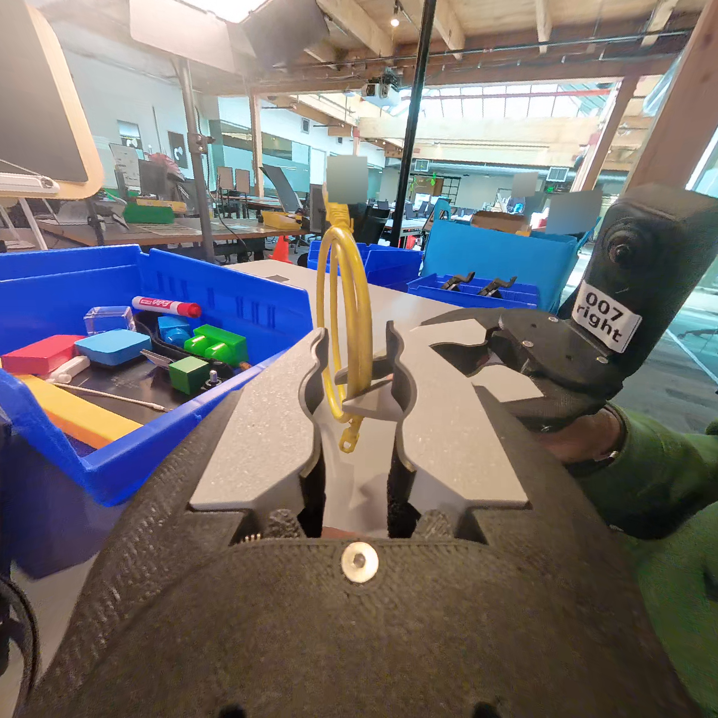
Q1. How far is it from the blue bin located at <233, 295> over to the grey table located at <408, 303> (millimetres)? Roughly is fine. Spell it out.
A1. three hundred eighty-five millimetres

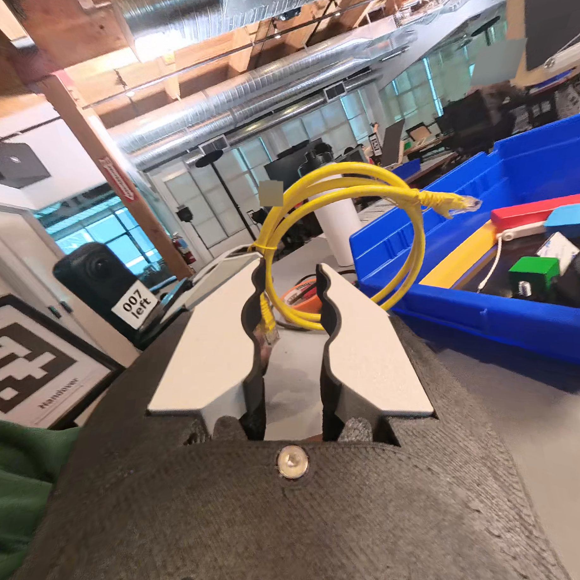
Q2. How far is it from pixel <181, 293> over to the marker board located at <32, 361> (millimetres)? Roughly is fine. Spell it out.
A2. five hundred fifty-three millimetres

